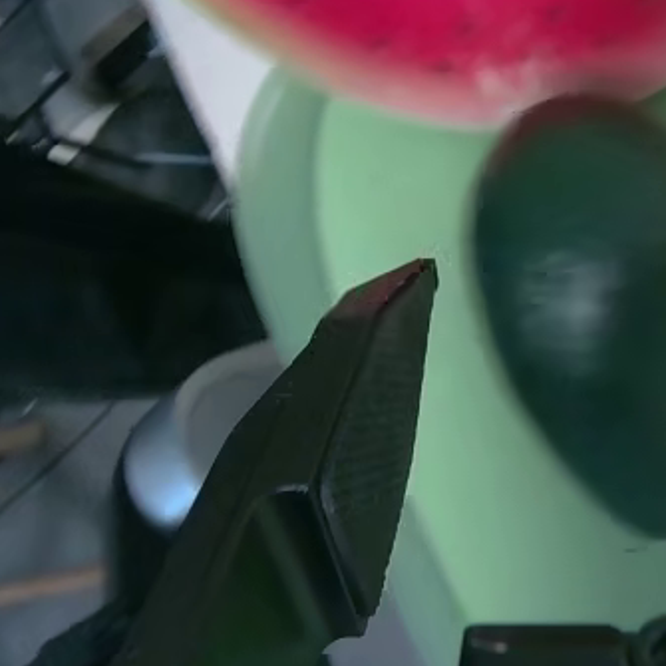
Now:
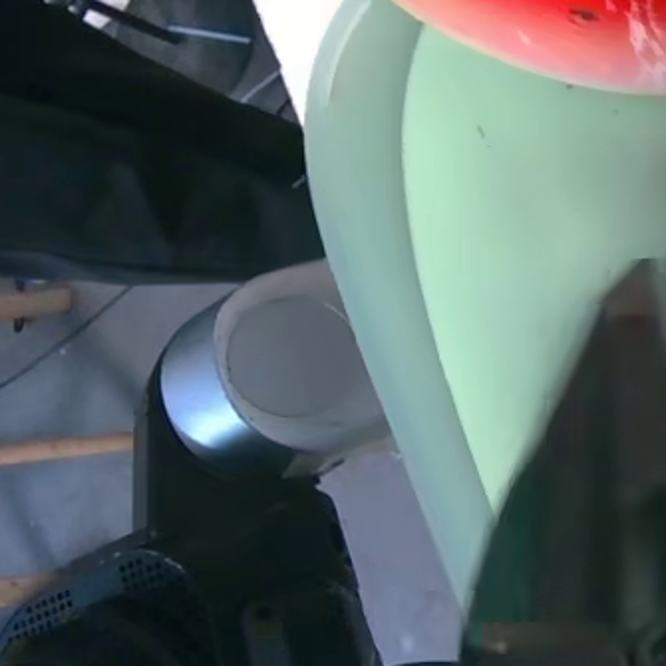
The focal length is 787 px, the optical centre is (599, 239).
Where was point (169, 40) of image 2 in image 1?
[136, 168]
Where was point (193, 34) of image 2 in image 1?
[160, 160]
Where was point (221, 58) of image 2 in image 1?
[187, 180]
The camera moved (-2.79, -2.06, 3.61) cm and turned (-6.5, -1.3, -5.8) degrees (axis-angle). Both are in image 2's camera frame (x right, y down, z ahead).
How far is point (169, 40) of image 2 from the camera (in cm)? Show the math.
Match in image 1: (136, 168)
Lens distortion: small
With the camera's turn undone = (136, 168) rotated by (6.5, 1.3, 5.8) degrees = (165, 32)
Shift in y = 32 - 40 = -8 px, too small to triangulate
Depth by eye ~ 120.7 cm
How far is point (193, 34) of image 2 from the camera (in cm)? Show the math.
Match in image 1: (160, 160)
Lens distortion: small
With the camera's turn undone = (160, 160) rotated by (6.5, 1.3, 5.8) degrees = (189, 26)
Shift in y = 26 - 34 = -8 px, too small to triangulate
Depth by eye ~ 119.6 cm
